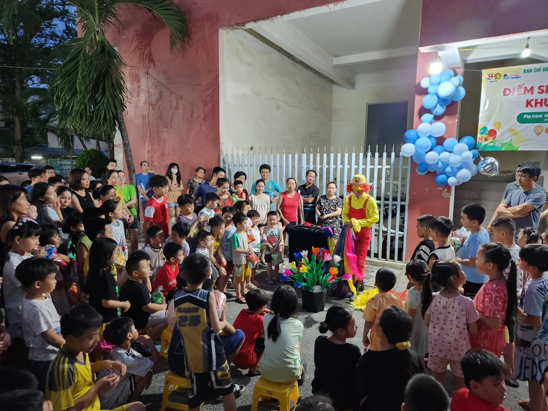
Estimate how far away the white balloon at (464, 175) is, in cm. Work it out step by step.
Edges: (455, 175), (471, 175)
Physical span ≈ 24.8 cm
Span in pixels = 471 - 455 = 16 px
Focal length ≈ 340 px
Distance from the camera = focal length * physical span / span in pixels = 340 * 24.8 / 16 = 527.0 cm
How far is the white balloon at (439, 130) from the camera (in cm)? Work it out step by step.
Edges: (438, 121), (438, 137)
Physical span ≈ 25.0 cm
Span in pixels = 137 - 121 = 16 px
Distance from the camera = focal length * physical span / span in pixels = 340 * 25.0 / 16 = 531.2 cm
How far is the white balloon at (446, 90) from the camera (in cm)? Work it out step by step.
Edges: (437, 89), (455, 89)
Physical span ≈ 28.8 cm
Span in pixels = 455 - 437 = 18 px
Distance from the camera = focal length * physical span / span in pixels = 340 * 28.8 / 18 = 544.0 cm
